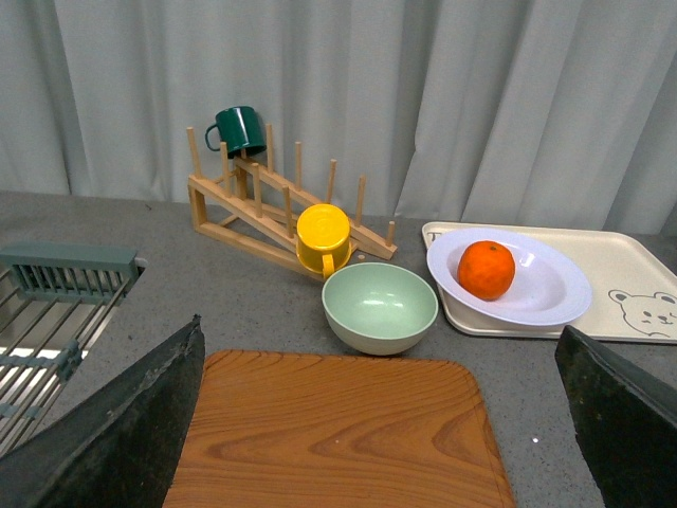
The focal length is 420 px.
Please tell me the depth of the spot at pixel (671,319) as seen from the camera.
58.9 centimeters

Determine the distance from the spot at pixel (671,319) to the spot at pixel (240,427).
59.8 centimeters

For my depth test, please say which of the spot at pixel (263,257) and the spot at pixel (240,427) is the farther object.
the spot at pixel (263,257)

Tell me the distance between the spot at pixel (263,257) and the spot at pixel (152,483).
58.9 centimeters

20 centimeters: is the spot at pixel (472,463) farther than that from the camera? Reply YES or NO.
YES

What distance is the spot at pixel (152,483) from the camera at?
7.7 centimeters

